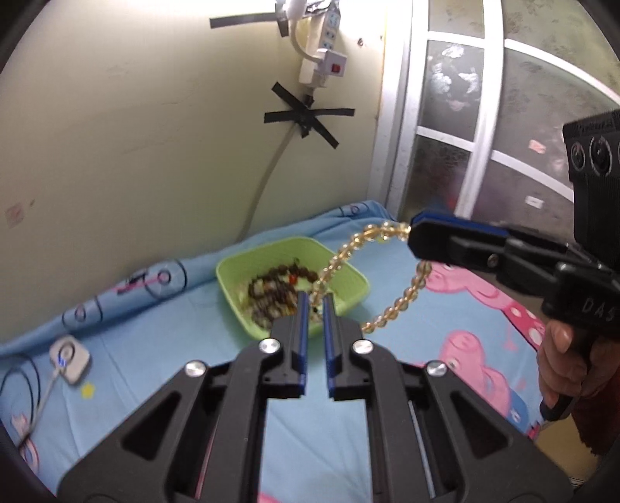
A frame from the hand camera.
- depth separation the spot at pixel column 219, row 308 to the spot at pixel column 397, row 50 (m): 0.098
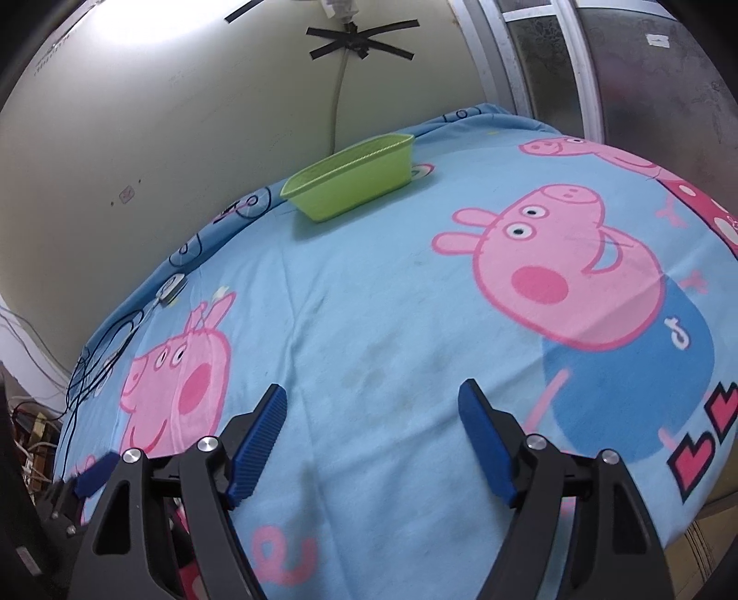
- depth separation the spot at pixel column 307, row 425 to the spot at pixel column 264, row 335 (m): 0.068
